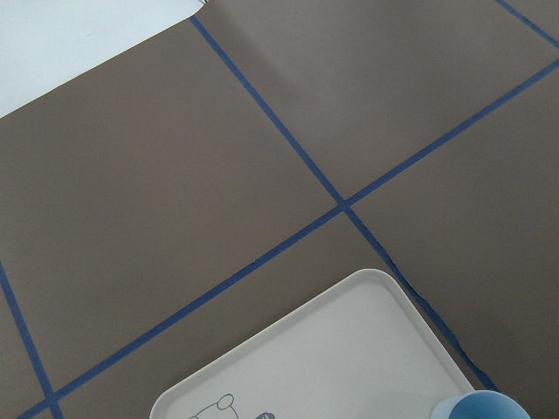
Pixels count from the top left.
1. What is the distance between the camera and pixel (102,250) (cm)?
50.6
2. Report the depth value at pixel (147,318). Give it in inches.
18.6
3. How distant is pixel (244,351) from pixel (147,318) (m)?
0.121
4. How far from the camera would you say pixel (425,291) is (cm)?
46.3
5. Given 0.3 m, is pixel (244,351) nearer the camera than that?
No.
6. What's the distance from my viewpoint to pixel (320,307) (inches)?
18.2
